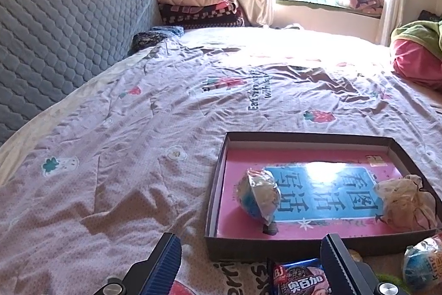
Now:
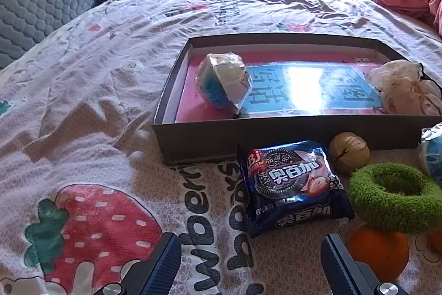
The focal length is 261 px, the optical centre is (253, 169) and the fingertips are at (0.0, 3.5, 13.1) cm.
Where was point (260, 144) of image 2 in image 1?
[284, 260]
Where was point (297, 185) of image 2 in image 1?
[306, 294]
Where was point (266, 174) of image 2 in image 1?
[286, 286]
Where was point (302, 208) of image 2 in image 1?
out of view
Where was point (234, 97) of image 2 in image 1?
[266, 213]
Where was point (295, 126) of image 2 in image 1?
[310, 246]
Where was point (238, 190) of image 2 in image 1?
[265, 291]
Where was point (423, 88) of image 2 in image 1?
[420, 199]
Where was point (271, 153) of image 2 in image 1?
[290, 269]
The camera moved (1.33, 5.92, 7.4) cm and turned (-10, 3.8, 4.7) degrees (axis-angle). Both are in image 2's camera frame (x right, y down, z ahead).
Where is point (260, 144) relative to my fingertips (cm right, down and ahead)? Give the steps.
Same point in image 1: (284, 260)
Lens distortion: small
With the camera's turn undone = (284, 260) rotated by (10, -3.8, -4.7) degrees = (271, 209)
Parallax in y = 209 - 144 = 65 px
Pixels from centre = 209 - 169 = 40 px
Depth = (focal length · move down - pixels from centre · move ahead) / parallax = (261 · 5.92 - 40 · 7.4) / 65 = (1545.12 - 296) / 65 = 1249.12 / 65 = 19.2 cm
Right of the camera = (x - centre x) · depth / focal length = (260 - 253) · 19.2 / 261 = 0.5 cm
Down from the camera = (y - centre y) · depth / focal length = (144 - 169) · 19.2 / 261 = -1.8 cm
Offset = (right, down, depth) - fingertips = (0.5, -1.8, 19.2) - (0.0, 3.5, 13.1) = (0.5, -5.3, 6.1) cm
Is that point where the fingertips would close? no
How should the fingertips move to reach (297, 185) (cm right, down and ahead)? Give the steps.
Same point in image 1: (306, 294)
Lens distortion: too large to triangulate
Depth by eye ≈ 15.3 cm
Right of the camera = (x - centre x) · depth / focal length = (297 - 253) · 15.3 / 261 = 2.6 cm
Down from the camera = (y - centre y) · depth / focal length = (185 - 169) · 15.3 / 261 = 0.9 cm
Offset = (right, down, depth) - fingertips = (2.6, 0.9, 15.3) - (0.0, 3.5, 13.1) = (2.6, -2.6, 2.2) cm
Is that point where the fingertips would close? no
